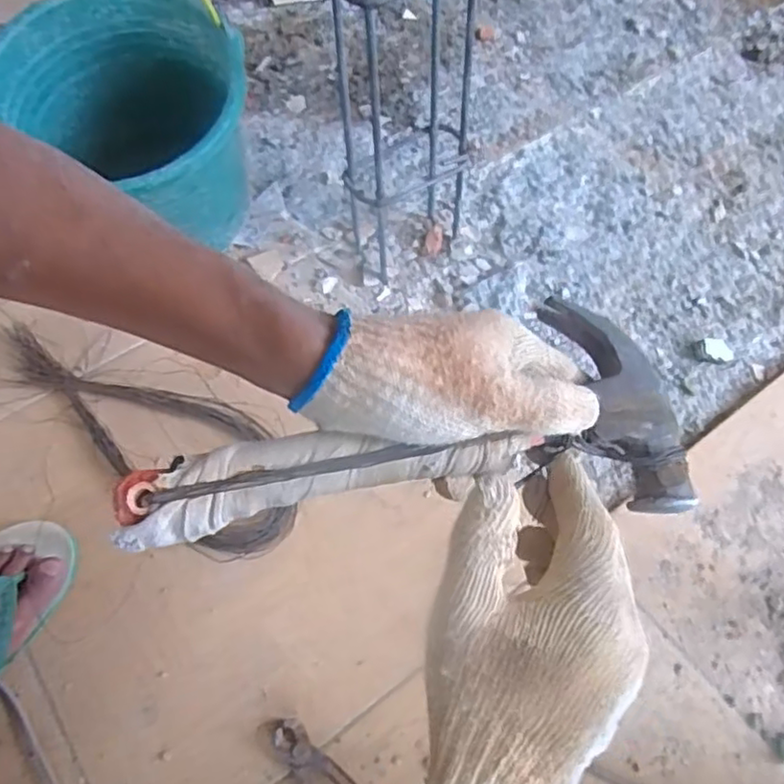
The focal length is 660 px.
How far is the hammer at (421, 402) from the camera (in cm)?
33.4
